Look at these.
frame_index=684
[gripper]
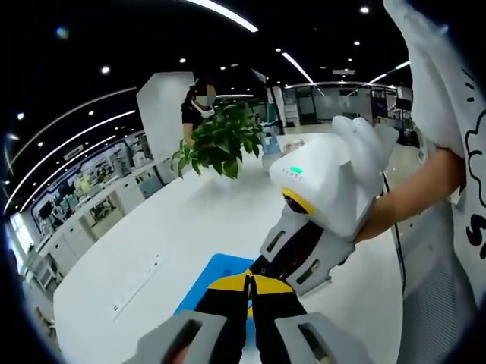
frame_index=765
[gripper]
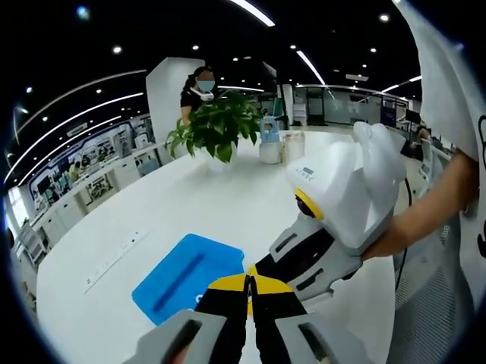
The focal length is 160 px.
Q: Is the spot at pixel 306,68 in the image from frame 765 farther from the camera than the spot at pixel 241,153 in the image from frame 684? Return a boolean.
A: true
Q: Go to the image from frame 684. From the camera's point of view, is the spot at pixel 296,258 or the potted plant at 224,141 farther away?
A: the potted plant at 224,141
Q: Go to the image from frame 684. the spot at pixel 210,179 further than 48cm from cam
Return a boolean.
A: true
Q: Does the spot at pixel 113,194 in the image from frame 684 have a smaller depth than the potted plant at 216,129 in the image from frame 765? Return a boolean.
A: false
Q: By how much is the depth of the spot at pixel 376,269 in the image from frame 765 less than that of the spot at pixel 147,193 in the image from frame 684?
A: 282.6cm
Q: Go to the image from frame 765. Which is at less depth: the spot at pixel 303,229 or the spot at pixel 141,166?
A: the spot at pixel 303,229
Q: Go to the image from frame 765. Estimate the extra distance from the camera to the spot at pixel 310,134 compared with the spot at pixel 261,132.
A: about 61.6cm
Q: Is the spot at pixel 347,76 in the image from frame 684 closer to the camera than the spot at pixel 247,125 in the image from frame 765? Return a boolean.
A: false
